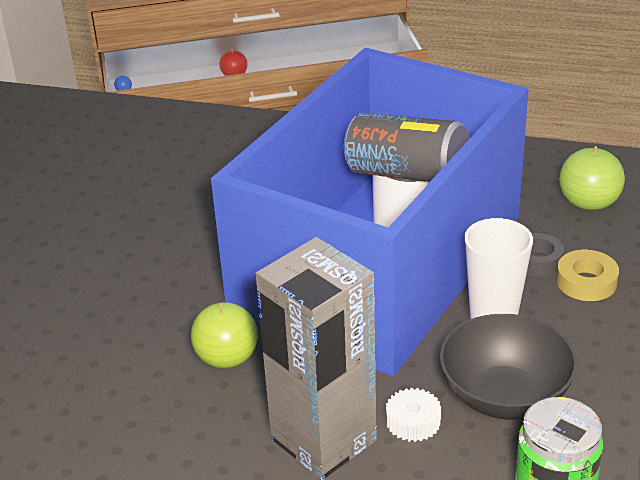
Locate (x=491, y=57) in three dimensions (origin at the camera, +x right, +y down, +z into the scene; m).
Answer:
(0.528, -0.562, 3.558)

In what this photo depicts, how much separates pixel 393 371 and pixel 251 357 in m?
0.14

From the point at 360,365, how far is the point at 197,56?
1.99 meters

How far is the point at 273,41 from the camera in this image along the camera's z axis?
2890 mm

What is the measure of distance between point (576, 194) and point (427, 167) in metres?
0.21

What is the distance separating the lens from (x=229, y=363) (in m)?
1.12

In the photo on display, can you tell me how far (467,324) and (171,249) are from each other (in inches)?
14.60

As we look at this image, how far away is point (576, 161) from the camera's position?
130.6cm

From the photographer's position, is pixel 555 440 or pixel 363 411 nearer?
pixel 555 440

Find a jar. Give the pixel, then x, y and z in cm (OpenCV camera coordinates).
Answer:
(559,442), at (19.1, 16.1, 92.0)

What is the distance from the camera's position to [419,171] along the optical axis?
1197mm

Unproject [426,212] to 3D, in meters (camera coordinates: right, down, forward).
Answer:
(0.099, -0.026, 1.079)

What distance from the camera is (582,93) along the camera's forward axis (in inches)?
132.46

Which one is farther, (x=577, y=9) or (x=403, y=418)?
(x=577, y=9)

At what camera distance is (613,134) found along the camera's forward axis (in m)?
3.18

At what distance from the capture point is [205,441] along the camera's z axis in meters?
1.07

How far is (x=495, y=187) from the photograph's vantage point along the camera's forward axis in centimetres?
122.9

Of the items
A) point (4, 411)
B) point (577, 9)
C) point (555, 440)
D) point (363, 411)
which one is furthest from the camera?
point (577, 9)

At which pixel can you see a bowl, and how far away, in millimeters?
(507, 363), 1129 millimeters
